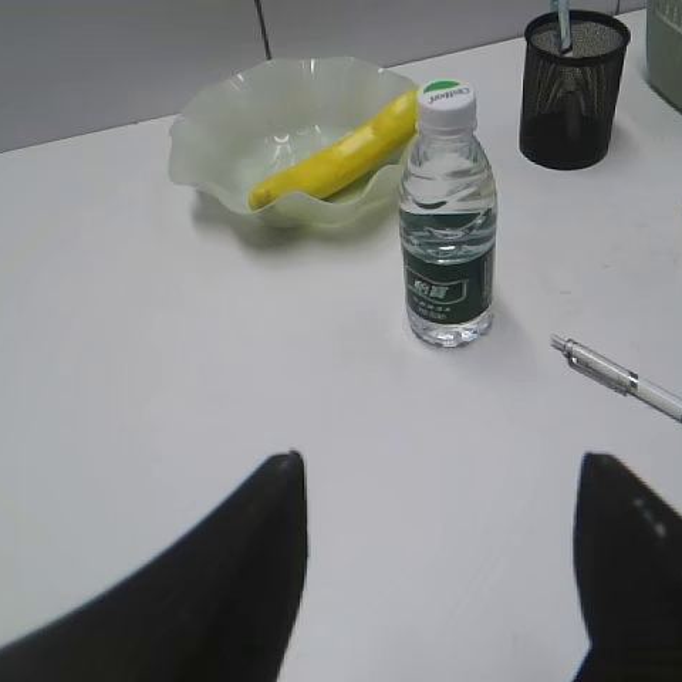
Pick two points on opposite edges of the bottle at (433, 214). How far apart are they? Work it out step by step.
Real size ~ 5.4 cm
Endpoints: (399, 214), (496, 214)
Size in the image = 496 - 399 = 97 px
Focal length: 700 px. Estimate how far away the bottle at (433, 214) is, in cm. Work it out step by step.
Depth = focal length * real size / size in the image = 700 * 5.4 / 97 = 39.0 cm
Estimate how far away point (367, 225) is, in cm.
54.6
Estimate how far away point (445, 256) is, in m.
0.397
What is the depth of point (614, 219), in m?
0.539
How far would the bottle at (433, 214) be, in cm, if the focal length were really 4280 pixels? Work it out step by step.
Depth = focal length * real size / size in the image = 4280 * 5.4 / 97 = 238.3 cm
